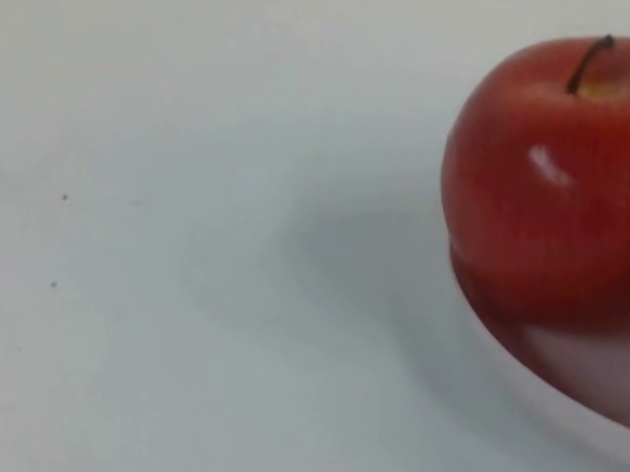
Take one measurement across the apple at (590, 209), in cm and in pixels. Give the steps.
True size ≈ 7.8 cm
Endpoints: (590, 40), (590, 327)
Apparent size = 327 - 40 = 287 px
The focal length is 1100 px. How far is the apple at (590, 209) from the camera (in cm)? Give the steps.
Distance from the camera = focal length * true size / apparent size = 1100 * 7.8 / 287 = 29.9 cm
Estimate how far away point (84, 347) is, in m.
0.340
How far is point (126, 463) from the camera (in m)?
0.302
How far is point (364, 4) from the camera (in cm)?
51.7
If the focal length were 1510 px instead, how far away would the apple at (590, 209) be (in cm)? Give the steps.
Distance from the camera = focal length * true size / apparent size = 1510 * 7.8 / 287 = 41.0 cm
